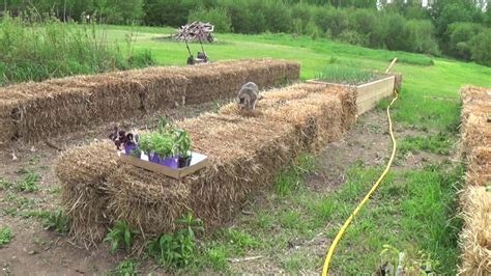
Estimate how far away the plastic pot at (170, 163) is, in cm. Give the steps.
Edges: (159, 162), (178, 162)
True size: about 12.7 cm
Size in the image = 178 - 159 = 19 px
Focal length: about 480 px
Depth = focal length * true size / size in the image = 480 * 12.7 / 19 = 320.8 cm
